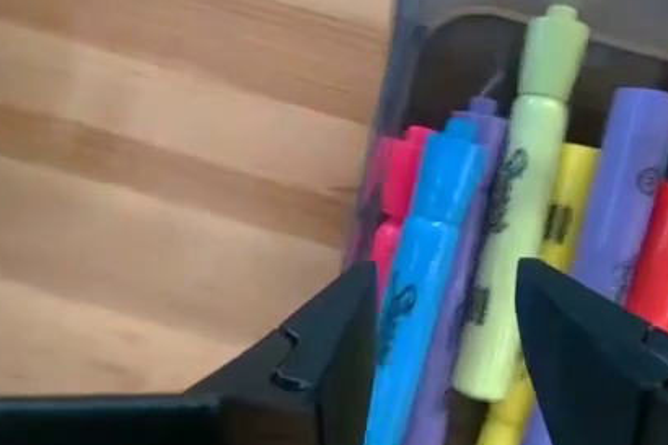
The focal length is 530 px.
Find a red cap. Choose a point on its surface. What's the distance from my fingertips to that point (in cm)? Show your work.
Where the fingertips would meet: pixel (453, 279), depth ~ 10.9 cm
Red cap: pixel (404, 149), depth ~ 16.4 cm
Forward = object depth - fingertip depth = 16.4 - 10.9 = 5.5 cm
Right of the fingertips ~ -1.0 cm
Down from the fingertips ~ -3.1 cm
Total distance = sqrt(forward**2 + right**2 + down**2) = sqrt(5.5**2 + (-1.0)**2 + (-3.1)**2) = 6.4 cm
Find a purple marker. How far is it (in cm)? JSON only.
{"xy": [427, 431], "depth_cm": 16.7}
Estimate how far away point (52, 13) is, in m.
0.175
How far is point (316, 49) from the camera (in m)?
0.179
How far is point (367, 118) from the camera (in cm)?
18.1
